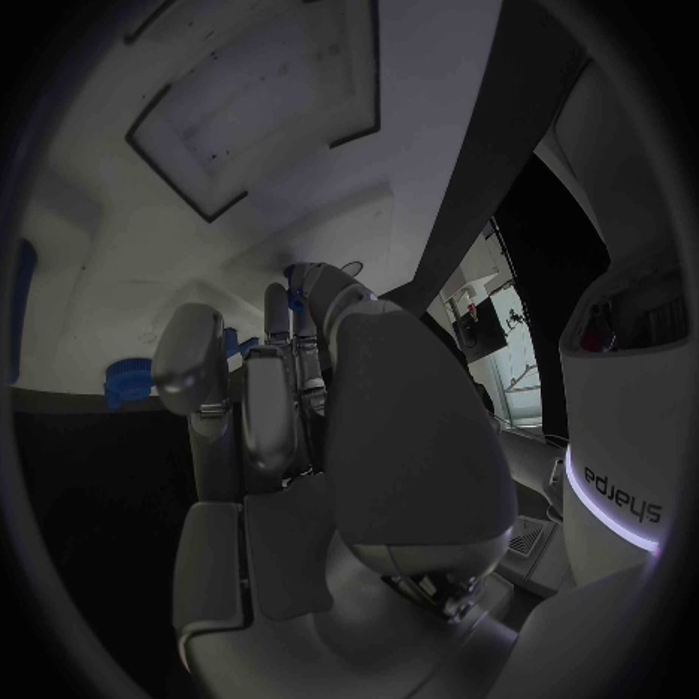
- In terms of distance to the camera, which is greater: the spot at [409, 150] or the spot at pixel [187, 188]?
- The spot at [409, 150].
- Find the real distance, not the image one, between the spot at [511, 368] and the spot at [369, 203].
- Approx. 4176 millimeters.
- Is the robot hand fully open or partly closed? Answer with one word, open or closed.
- Closed
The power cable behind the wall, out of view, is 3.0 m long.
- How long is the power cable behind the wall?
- 3.0 m
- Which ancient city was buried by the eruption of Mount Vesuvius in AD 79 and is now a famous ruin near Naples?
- Pompeii
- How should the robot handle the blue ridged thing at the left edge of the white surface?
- Grip it gently by its ridged sides and lift it slowly so it doesn't slip.
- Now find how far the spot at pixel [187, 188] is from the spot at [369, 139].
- Approx. 75 millimeters.
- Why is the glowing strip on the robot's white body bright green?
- It isn't green; the glowing strip is a pale white-violet.
